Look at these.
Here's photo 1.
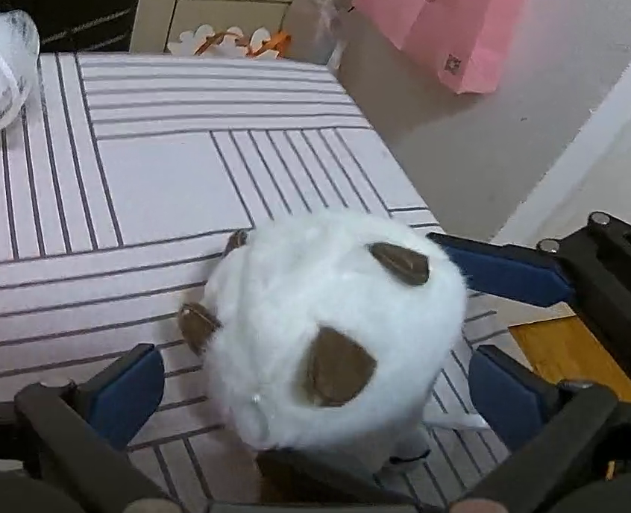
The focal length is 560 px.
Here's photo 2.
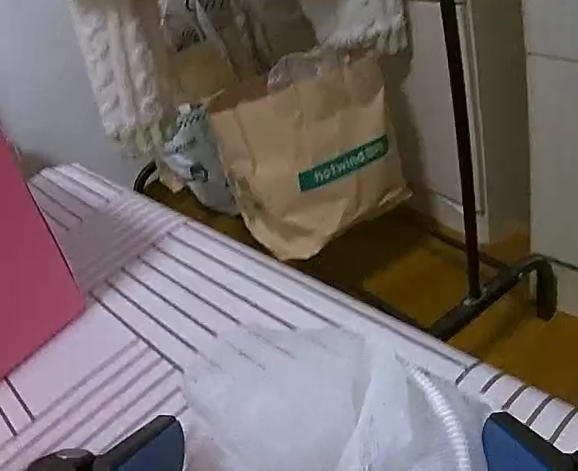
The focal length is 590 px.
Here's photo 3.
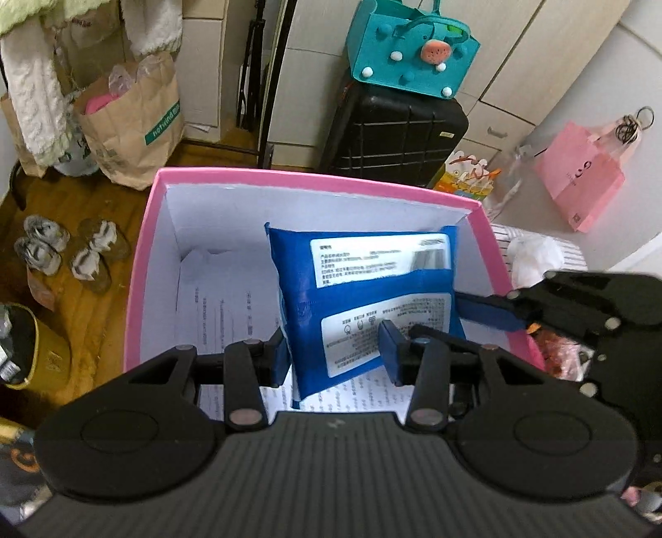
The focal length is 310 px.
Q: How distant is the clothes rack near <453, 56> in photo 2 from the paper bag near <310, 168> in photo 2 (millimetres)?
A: around 415 mm
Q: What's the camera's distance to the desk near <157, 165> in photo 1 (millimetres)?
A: around 231 mm
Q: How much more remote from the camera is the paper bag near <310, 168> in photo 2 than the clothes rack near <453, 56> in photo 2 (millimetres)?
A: around 372 mm
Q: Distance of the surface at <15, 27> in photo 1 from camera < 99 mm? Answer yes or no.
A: no
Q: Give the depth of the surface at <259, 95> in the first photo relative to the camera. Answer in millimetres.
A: around 289 mm
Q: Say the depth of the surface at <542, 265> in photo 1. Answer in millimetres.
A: around 172 mm
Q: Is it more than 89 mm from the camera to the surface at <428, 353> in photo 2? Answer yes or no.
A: yes
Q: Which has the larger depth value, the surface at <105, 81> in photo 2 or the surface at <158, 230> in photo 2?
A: the surface at <105, 81> in photo 2
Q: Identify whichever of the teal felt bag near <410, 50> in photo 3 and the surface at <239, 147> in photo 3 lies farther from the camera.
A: the surface at <239, 147> in photo 3
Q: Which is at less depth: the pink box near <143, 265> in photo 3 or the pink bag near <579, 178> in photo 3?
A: the pink box
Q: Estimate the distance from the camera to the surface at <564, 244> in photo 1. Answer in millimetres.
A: around 181 mm
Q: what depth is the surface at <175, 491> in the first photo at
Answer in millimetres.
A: around 153 mm
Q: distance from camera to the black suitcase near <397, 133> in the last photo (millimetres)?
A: around 758 mm
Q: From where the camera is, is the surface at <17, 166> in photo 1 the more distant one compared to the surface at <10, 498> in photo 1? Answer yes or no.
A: yes
